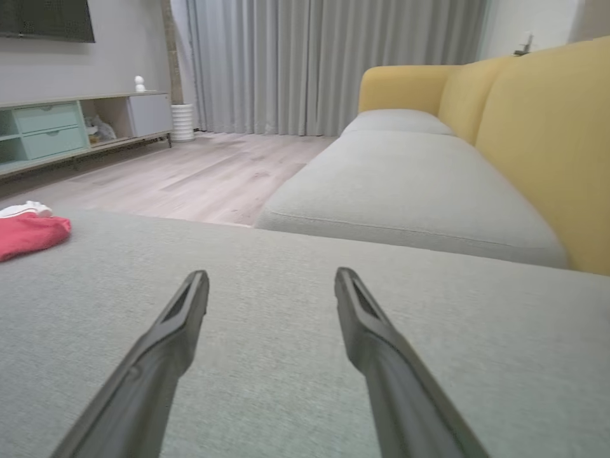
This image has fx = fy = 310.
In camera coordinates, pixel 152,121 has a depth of 269 centimeters.
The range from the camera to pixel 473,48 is 313 centimeters.
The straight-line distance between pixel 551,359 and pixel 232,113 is 402 centimeters.
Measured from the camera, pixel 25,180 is 196 centimeters away.
